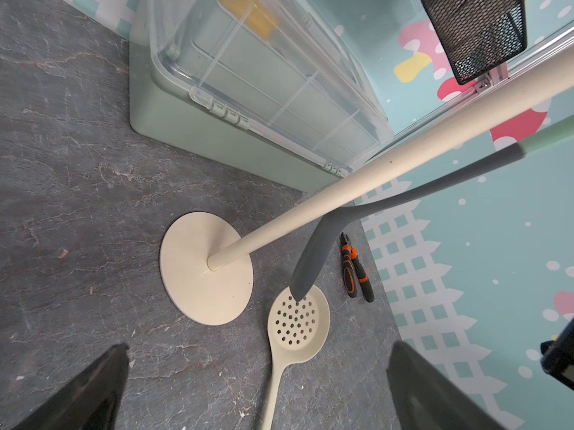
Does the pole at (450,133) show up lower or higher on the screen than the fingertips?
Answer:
higher
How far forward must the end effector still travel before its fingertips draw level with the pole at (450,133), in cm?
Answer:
10.0
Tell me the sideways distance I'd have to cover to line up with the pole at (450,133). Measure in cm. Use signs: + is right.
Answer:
+11.7
